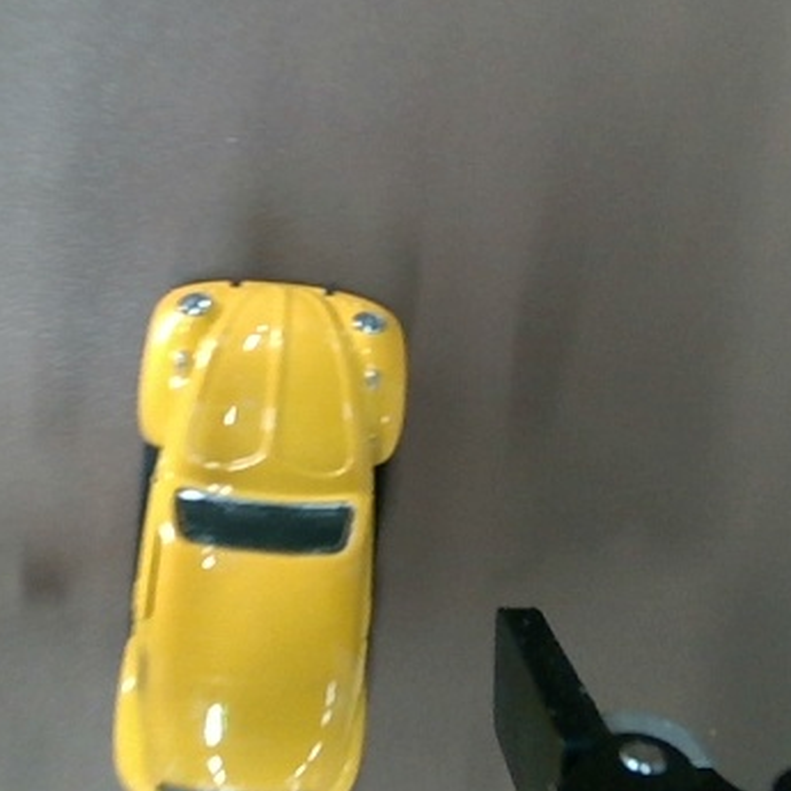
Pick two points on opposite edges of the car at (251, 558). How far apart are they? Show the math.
Physical size ≈ 4.0 cm
Opposite edges: (136, 550), (371, 567)
Size in the image = √((371 - 136)² + (567 - 550)²) = 236 px
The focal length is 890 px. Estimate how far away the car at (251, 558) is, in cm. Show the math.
Distance from the camera = focal length × physical size / size in the image = 890 × 4.0 / 236 = 15.1 cm
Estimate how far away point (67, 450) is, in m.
0.173
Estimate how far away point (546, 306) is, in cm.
17.5
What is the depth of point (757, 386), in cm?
17.7
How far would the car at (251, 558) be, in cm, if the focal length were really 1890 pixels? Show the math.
Distance from the camera = focal length × physical size / size in the image = 1890 × 4.0 / 236 = 32.0 cm
